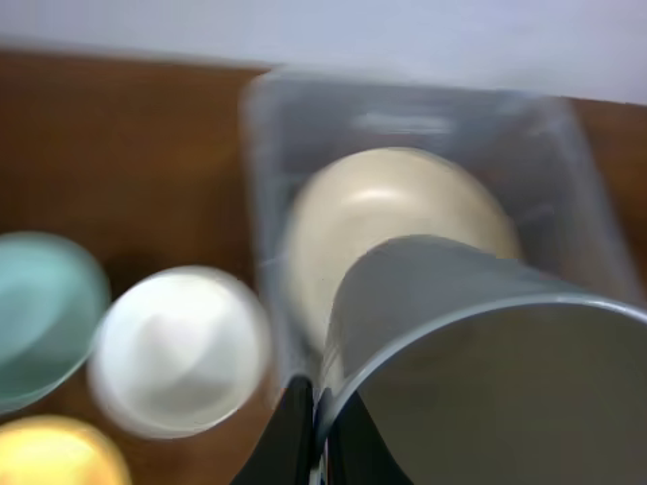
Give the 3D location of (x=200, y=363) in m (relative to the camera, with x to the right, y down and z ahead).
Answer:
(-0.103, 0.101, 0.365)

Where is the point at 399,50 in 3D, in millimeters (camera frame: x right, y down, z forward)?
(88, -222, 505)

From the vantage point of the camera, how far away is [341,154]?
1.388ft

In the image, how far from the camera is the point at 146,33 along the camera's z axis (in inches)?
17.75

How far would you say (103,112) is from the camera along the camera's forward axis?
44.4 cm

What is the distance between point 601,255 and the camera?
34.6 cm

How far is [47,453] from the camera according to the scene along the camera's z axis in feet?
1.017

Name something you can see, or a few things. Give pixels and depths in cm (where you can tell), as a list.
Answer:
- yellow bowl (28, 456): 30.6 cm
- white bowl (178, 349): 36.5 cm
- cream bowl (391, 217): 41.8 cm
- grey cup (539, 364)
- teal bowl (4, 317): 34.6 cm

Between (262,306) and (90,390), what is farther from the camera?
(262,306)

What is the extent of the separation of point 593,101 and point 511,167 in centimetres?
30.7

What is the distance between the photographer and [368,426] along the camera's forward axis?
69 mm

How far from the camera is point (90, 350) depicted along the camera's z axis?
0.348 meters

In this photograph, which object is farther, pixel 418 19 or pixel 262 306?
pixel 418 19

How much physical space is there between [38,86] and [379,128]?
1.134 ft

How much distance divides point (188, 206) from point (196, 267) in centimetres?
6.3

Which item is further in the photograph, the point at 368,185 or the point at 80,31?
the point at 80,31

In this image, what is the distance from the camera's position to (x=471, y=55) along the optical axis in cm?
52.3

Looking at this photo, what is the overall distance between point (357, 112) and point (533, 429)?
0.302 m
